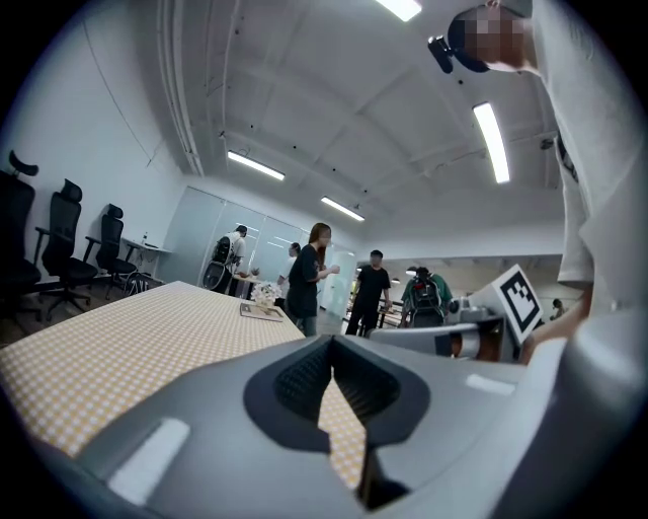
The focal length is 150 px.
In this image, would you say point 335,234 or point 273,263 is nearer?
point 273,263

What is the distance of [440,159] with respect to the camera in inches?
88.66

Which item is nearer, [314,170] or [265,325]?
[265,325]

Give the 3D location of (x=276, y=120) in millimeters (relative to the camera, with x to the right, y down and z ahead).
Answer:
(-956, -2671, 2266)

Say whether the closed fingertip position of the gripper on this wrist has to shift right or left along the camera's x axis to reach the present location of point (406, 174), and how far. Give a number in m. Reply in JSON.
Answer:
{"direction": "right", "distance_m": 1.752}

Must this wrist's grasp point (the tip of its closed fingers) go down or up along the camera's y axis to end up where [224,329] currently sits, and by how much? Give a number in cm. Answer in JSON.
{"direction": "down", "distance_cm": 22.2}

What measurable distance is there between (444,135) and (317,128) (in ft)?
7.510

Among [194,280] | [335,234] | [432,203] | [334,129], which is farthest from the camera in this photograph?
[335,234]

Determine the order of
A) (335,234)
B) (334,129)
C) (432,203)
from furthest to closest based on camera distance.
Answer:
1. (335,234)
2. (432,203)
3. (334,129)

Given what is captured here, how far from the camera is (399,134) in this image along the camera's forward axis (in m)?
2.101

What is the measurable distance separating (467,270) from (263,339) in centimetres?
572.6

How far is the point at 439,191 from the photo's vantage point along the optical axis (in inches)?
117.72

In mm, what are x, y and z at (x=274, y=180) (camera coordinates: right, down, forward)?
(-1410, -2123, 3792)

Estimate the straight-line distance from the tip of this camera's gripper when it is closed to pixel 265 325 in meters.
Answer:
0.719

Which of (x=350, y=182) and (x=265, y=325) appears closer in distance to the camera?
(x=265, y=325)

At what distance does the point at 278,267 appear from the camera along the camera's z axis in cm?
381.8

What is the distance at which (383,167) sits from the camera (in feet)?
9.701

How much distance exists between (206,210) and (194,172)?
98.7 centimetres

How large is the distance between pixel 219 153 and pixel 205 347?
4.405 meters

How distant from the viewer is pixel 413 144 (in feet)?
7.207

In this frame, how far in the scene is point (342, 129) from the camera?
7.507 feet

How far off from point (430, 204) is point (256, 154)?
4.461 m

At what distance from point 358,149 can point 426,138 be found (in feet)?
4.270

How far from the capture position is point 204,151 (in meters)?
2.638

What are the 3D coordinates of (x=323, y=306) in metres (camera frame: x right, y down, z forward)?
(-0.109, 1.696, 5.240)

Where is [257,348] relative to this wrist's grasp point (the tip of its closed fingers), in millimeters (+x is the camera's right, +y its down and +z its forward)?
(-246, 256, 348)

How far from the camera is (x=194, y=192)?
278.7 centimetres
